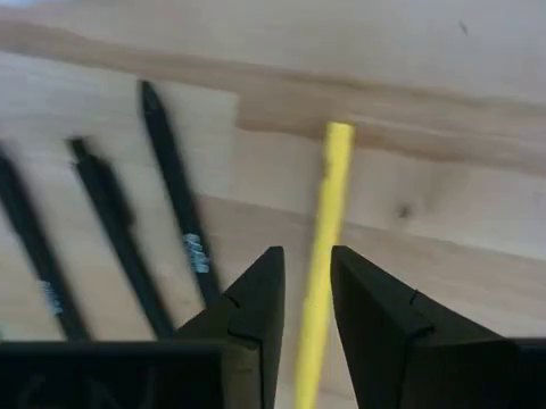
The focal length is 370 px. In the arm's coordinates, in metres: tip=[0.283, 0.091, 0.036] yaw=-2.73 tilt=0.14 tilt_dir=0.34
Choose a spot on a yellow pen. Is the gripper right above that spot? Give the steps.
Yellow pen: pixel (319, 261)
Spot straight below the gripper: (323, 217)
Offset right in the picture ≈ -0.001 m
Offset up in the picture ≈ -0.020 m
Picture right, in the arm's axes = (cos(yaw), sin(yaw)) = (cos(-2.73), sin(-2.73)) = (-0.916, -0.400)
Picture up, in the arm's axes = (-sin(yaw), cos(yaw)) = (0.400, -0.916)
Move = offset right × picture right + offset up × picture up = -0.001 × (-0.916, -0.400) + (-0.020) × (0.400, -0.916) = (-0.007, 0.019) m
New position = tip + move = (0.283, 0.091) + (-0.007, 0.019) = (0.276, 0.110) m
Distance to move = √((-0.007)² + 0.019²) = 0.02025 m
Lined up (within 0.02 m)? 0.02025 ≥ 0.02, so no
